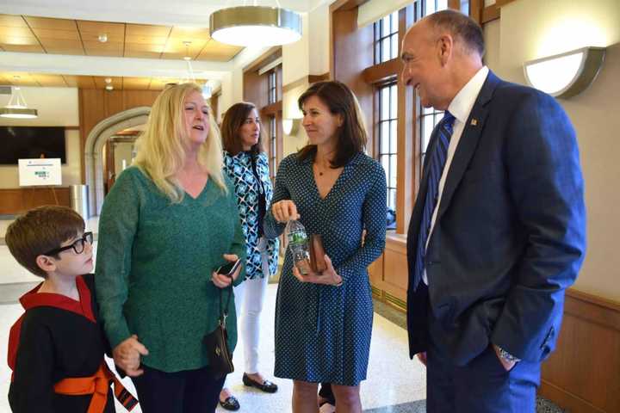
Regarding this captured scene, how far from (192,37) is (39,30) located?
239 centimetres

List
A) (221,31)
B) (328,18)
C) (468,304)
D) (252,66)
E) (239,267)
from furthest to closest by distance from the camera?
(252,66)
(328,18)
(221,31)
(239,267)
(468,304)

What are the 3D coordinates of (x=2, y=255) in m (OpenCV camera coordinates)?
(-5.08, 0.80, 8.64)

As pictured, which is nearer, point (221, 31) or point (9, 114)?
point (221, 31)

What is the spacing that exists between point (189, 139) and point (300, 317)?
2.72 ft

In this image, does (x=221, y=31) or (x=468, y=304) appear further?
(x=221, y=31)

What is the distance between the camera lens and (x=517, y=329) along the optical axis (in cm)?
126

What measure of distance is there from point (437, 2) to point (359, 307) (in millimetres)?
3573

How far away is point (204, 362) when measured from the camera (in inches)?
67.6

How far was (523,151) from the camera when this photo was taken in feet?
4.12

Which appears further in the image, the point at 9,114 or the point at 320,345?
the point at 9,114

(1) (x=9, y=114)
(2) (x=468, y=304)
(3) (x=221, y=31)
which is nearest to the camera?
(2) (x=468, y=304)

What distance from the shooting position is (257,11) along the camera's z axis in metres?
3.59

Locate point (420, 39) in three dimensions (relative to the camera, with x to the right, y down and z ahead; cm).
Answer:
(31, -48, 149)

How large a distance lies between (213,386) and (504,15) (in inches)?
110

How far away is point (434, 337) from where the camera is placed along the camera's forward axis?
5.10 ft

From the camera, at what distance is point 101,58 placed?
10766 millimetres

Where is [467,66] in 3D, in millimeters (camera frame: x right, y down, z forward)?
(439, -391, 1464)

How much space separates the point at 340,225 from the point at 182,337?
0.74 meters

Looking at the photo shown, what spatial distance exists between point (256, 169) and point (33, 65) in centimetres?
952

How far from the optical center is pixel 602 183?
268 centimetres

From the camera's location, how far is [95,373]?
1597 millimetres

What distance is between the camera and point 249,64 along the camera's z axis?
9727mm
